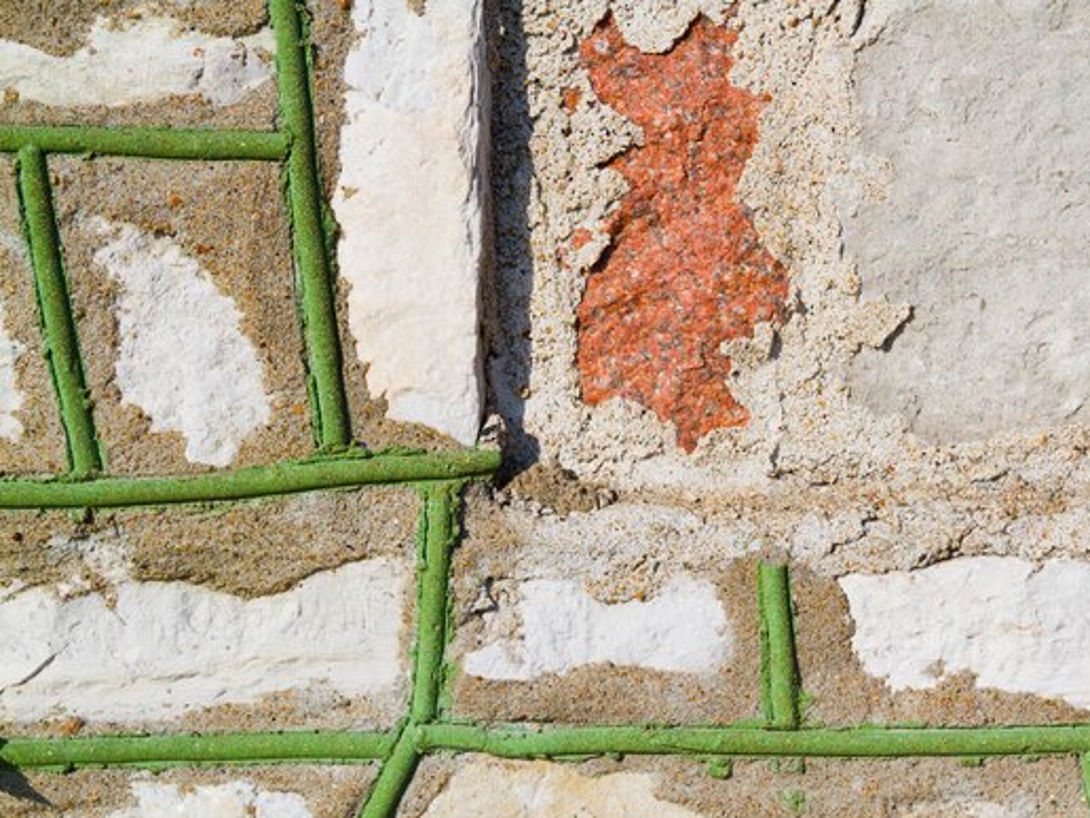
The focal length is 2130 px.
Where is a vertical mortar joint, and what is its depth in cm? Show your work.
Location: (778, 647)
Edges: (769, 563), (782, 728)
Size in the image = sqrt((782 - 769)^2 + (728 - 563)^2) = 166 px
True size: about 9.5 cm
Distance = focal length * true size / size in the image = 2130 * 9.5 / 166 = 121.9 cm
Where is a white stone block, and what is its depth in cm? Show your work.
Location: (180, 345)
Edges: (104, 218), (235, 455)
Size in the image = sqrt((235 - 104)^2 + (455 - 218)^2) = 271 px
True size: about 15.3 cm
Distance = focal length * true size / size in the image = 2130 * 15.3 / 271 = 120.3 cm
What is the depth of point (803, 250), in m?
1.246
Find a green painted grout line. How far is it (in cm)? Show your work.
Location: (58, 309)
Edges: (28, 144), (83, 474)
Size in the image = sqrt((83 - 28)^2 + (474 - 144)^2) = 335 px
True size: about 18.7 cm
Distance = focal length * true size / size in the image = 2130 * 18.7 / 335 = 118.9 cm
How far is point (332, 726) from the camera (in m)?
1.217
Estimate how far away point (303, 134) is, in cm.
119.8
